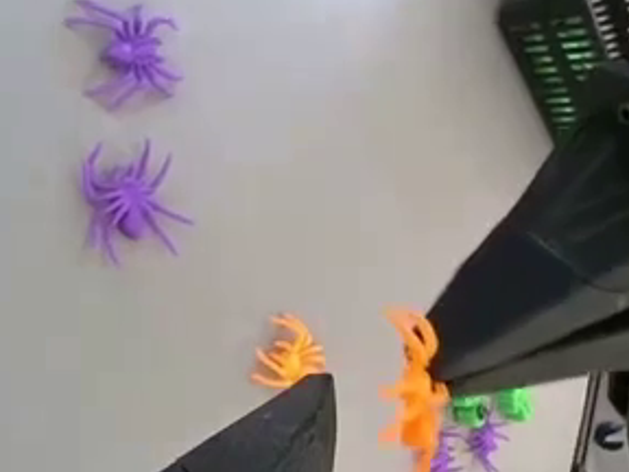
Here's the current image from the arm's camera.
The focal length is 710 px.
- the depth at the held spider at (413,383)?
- 14.2cm
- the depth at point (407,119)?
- 30.1cm
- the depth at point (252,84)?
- 23.7cm
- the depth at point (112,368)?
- 19.1cm
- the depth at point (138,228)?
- 20.1cm
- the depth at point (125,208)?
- 19.8cm
